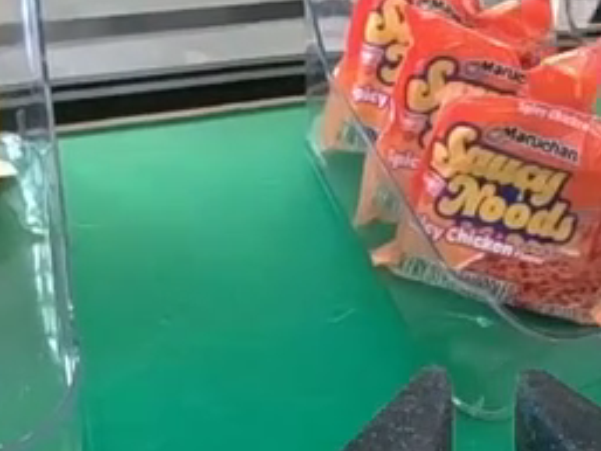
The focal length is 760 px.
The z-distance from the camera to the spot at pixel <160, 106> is 503 millimetres.
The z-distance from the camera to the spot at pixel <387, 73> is 432 millimetres.
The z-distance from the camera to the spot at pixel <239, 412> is 378 millimetres.
